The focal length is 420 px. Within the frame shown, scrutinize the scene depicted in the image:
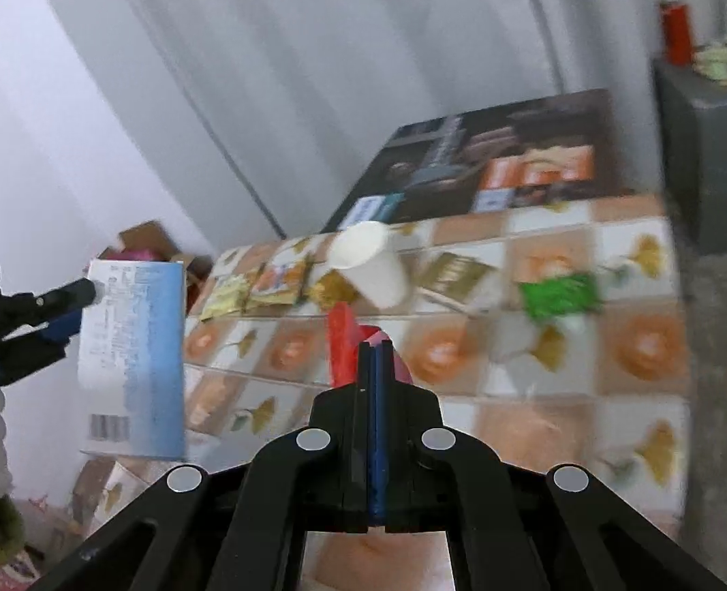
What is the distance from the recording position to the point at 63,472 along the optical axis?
120.7cm

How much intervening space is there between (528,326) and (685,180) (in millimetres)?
775

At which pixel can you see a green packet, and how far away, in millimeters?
[560,297], 359 millimeters

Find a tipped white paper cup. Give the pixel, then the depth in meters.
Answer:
(376, 263), 0.441 meters

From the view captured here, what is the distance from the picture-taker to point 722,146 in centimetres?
56.9

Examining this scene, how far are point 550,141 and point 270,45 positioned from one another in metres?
0.82

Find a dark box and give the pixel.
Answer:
(492, 161)

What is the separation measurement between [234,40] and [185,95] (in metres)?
0.28

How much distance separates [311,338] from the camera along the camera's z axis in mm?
494

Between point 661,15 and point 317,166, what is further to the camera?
point 317,166

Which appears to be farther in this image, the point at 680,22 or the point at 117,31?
the point at 117,31

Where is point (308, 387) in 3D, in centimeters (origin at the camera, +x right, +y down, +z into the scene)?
(-5.9, 9.9, 44.0)

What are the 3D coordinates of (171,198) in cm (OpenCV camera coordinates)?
(-59.2, -28.6, 116.3)

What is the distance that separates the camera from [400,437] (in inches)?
3.31

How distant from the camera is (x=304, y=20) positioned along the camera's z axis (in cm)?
92.9

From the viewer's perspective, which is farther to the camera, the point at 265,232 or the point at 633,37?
the point at 265,232

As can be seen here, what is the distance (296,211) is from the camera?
4.783 ft

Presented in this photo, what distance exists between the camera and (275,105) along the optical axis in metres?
1.15

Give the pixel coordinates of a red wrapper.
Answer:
(343, 348)

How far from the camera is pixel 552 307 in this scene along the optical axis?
357mm

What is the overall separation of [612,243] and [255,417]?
419mm
